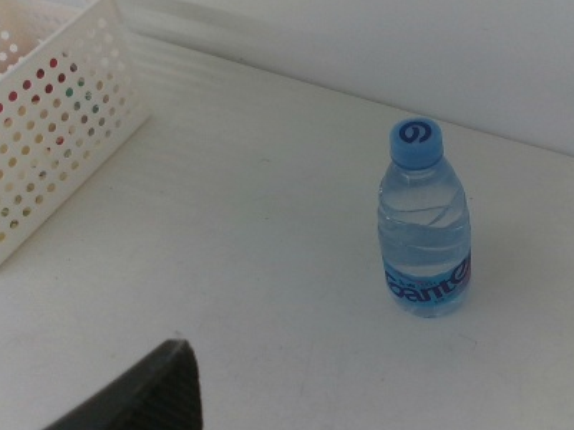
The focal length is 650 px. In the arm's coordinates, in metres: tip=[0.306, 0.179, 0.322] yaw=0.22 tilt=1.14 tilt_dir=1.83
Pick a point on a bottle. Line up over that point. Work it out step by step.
Bottle: at (422, 212)
Where the gripper would land: below the picture
Gap right in the picture ≈ 0.015 m
Gap up in the picture ≈ 0.222 m
Picture right, in the arm's axes = (cos(yaw), sin(yaw)) = (cos(0.22), sin(0.22)) = (0.976, 0.218)
Picture up, in the arm's axes = (-sin(yaw), cos(yaw)) = (-0.218, 0.976)
Move = gap right × picture right + gap up × picture up = 0.015 × (0.976, 0.218) + 0.222 × (-0.218, 0.976) = (-0.034, 0.220) m
Goal = tip + move = (0.306, 0.179) + (-0.034, 0.220) = (0.272, 0.399) m
Length of the move = √((-0.034)² + 0.220²) = 0.223 m
Lined up to begin with (within 0.02 m)? 0.223 ≥ 0.02, so no
